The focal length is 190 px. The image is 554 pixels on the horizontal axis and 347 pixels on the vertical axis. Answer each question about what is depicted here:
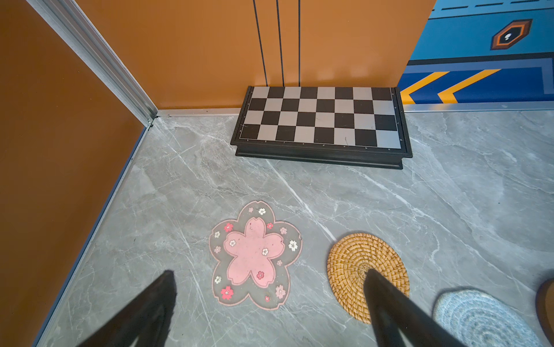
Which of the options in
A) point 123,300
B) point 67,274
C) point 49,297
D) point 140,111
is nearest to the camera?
point 123,300

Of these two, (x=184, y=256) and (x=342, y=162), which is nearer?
(x=184, y=256)

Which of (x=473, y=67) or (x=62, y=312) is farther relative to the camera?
(x=473, y=67)

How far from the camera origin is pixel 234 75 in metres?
0.434

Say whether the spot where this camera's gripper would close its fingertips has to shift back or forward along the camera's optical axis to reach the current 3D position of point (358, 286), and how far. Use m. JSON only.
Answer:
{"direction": "forward", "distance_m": 0.174}

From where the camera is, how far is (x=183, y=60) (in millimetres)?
418

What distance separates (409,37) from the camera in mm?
334

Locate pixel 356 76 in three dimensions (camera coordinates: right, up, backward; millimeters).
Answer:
(180, 181, -402)

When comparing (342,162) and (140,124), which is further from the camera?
(140,124)

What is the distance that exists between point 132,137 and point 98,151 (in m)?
0.093

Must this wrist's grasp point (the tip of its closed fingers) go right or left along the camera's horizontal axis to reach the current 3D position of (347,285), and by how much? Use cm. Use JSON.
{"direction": "right", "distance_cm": 10.9}

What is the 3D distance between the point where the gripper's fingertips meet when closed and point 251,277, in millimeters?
227

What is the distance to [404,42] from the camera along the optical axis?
0.340 metres

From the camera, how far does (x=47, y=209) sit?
350 mm

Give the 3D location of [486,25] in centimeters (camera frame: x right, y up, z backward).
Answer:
(34.3, 21.4, -30.7)

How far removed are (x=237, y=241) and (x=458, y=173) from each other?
387mm

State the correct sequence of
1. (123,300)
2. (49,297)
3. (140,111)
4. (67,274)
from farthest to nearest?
(140,111) > (67,274) > (49,297) > (123,300)

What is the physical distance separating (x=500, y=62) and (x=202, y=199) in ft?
1.938

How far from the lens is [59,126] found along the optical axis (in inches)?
14.21

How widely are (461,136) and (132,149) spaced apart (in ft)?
2.412

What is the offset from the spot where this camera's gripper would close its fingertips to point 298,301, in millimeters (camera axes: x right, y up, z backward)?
(41, -122, -180)

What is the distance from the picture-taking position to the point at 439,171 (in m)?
0.334

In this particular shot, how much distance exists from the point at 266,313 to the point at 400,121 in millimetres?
370

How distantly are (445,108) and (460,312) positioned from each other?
0.343 metres

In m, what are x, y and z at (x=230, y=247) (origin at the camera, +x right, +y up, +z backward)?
(-0.066, -0.119, -0.321)

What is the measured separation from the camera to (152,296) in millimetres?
77

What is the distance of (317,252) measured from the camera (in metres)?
0.300
